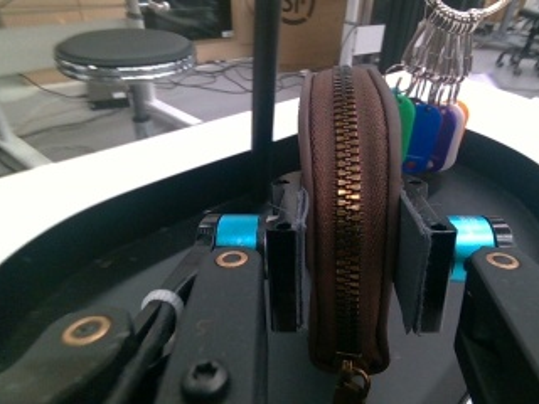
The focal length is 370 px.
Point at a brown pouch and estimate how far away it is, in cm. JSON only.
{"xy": [347, 130], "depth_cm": 9.2}
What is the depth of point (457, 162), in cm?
26.8
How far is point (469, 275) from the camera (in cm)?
7.4
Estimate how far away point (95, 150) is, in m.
1.47
